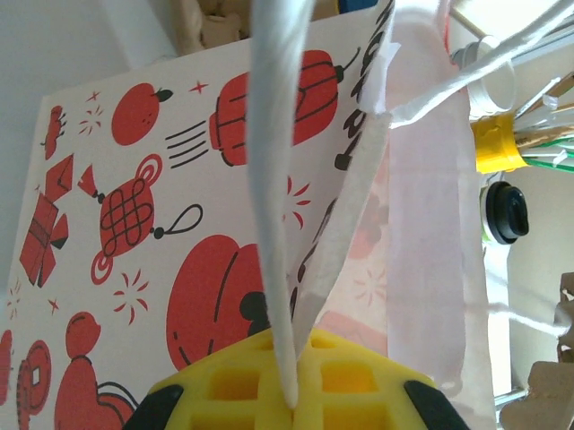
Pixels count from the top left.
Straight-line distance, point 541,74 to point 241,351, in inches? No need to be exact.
37 in
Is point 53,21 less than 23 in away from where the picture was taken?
yep
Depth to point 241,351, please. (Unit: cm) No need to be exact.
8 cm
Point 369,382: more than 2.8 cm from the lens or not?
yep
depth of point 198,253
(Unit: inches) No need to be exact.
5 in
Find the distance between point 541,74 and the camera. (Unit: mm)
757 mm
